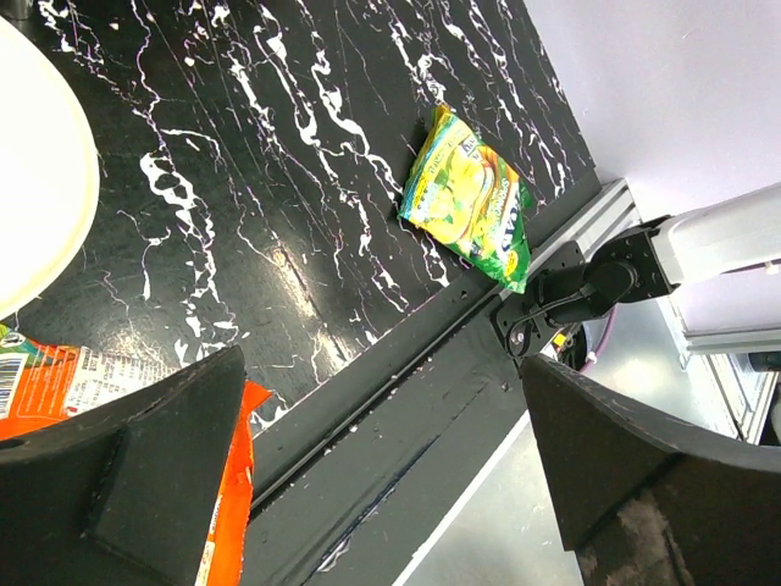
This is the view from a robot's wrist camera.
Input: How far in front of the end effector tip, along its axis, is the orange bag at (50,383)? A rough figure will do.
Output: 4 cm.
Input: need to line the fingers up with the orange bag at (50,383), which way, left or right?
Output: Left.
